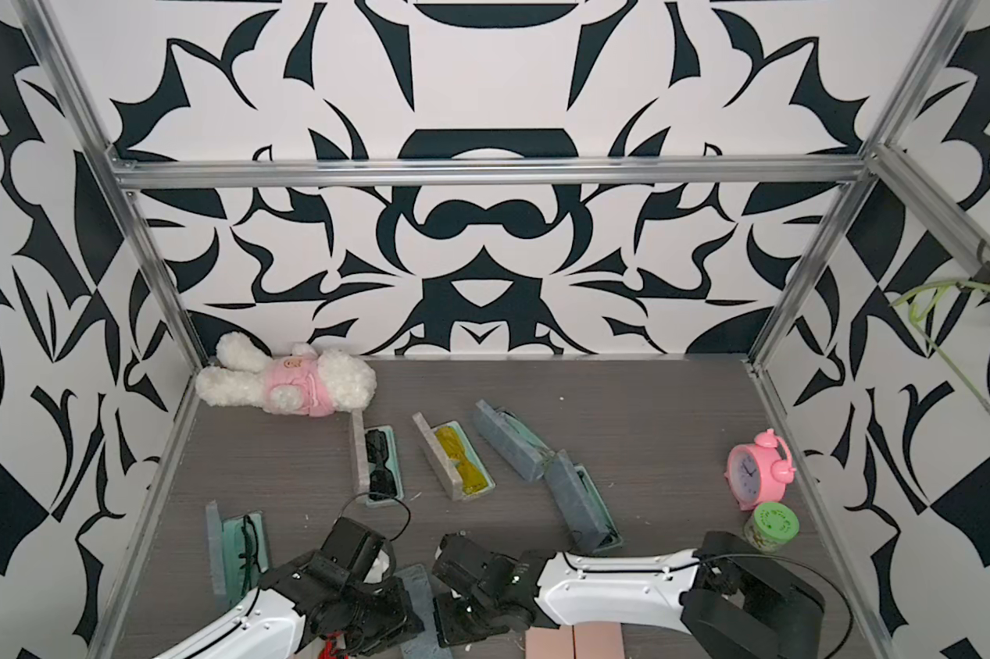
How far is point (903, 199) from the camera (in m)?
0.849
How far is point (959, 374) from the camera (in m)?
0.728
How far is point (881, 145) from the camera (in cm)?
89.9
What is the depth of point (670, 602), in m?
0.504
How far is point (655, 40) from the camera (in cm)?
81.9
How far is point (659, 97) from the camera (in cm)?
87.9
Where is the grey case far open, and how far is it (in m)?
(531, 457), 0.981 m
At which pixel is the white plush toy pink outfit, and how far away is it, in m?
(317, 384), 1.069 m
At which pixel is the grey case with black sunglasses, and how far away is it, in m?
(377, 475), 1.030 m
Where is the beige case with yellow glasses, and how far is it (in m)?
(456, 461), 1.050 m
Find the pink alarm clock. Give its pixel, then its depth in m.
(758, 472), 0.944 m
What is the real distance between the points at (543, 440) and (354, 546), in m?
0.501
